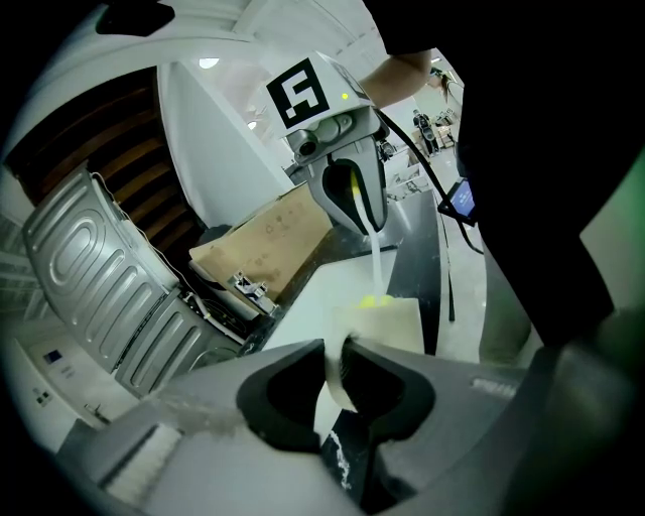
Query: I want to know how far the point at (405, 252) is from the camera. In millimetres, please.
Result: It's roughly 307 millimetres from the lens.
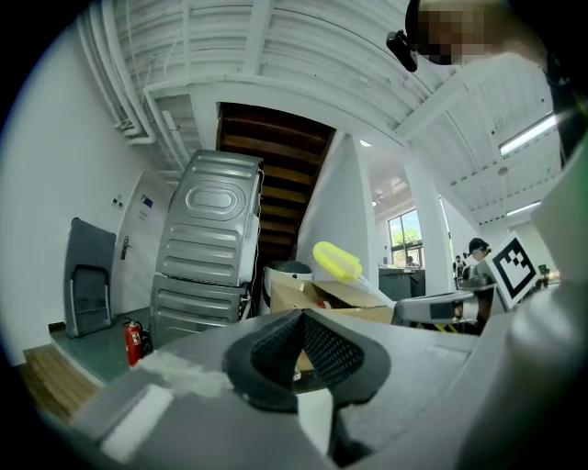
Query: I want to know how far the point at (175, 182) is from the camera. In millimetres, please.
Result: It's roughly 1991 millimetres from the lens.
